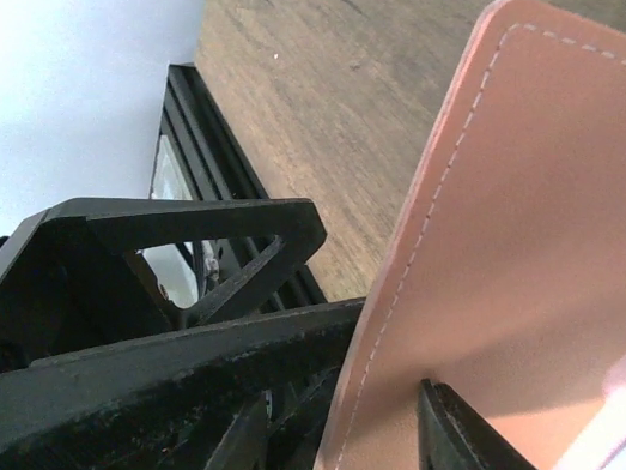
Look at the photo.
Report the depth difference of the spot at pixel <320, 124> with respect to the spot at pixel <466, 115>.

0.163 m

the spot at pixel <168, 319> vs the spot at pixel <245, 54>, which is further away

the spot at pixel <245, 54>

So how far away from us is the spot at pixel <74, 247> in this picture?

0.135 m

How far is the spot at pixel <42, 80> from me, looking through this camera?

0.410 m

